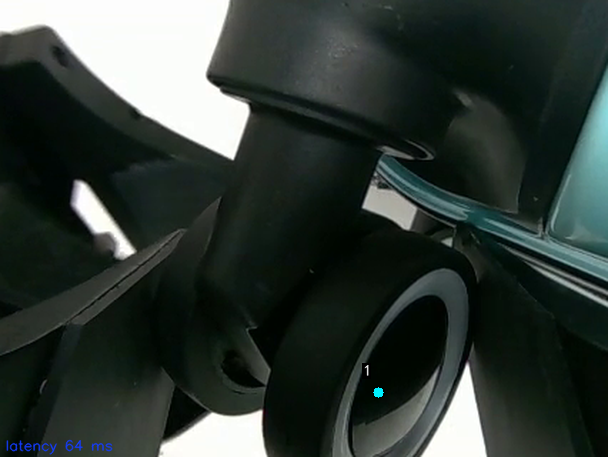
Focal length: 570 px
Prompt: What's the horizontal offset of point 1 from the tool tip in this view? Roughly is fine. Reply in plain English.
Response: Probably 11 mm to the right.

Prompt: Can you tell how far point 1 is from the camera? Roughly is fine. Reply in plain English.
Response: 108 mm, roughly.

